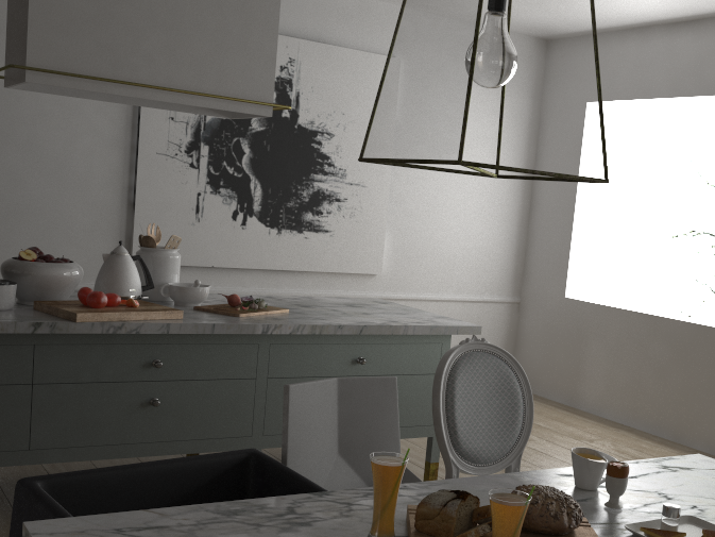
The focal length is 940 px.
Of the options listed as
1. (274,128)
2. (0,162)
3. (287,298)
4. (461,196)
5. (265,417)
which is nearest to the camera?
(265,417)

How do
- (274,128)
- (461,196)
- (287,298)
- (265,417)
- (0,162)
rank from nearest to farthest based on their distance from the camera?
(265,417) → (287,298) → (0,162) → (274,128) → (461,196)

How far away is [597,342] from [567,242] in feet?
2.32

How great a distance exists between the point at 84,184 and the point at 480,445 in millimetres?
3039

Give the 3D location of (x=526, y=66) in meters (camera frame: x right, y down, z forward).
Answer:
(1.13, -1.35, 6.29)

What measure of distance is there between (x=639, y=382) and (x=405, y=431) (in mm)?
2181

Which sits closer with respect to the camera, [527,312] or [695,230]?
[695,230]

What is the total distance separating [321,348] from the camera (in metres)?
3.65

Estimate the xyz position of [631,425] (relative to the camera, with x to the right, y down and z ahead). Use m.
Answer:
(1.65, 0.94, 5.52)

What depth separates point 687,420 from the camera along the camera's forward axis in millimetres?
5148

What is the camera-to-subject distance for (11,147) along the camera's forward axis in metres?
4.81

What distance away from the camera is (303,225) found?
18.3ft

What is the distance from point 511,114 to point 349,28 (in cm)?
131

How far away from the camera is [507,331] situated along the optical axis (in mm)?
6462

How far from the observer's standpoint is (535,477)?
2205 millimetres

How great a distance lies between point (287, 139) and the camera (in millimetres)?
5472

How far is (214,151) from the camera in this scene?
5.27 metres

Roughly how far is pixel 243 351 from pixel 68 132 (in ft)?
6.67

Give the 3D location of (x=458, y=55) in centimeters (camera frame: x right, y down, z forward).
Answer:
(15, -32, 144)

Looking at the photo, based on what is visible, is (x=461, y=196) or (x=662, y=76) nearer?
(x=662, y=76)

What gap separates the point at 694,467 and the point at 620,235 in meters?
3.99

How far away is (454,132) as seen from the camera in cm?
142

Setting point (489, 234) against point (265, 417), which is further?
point (489, 234)
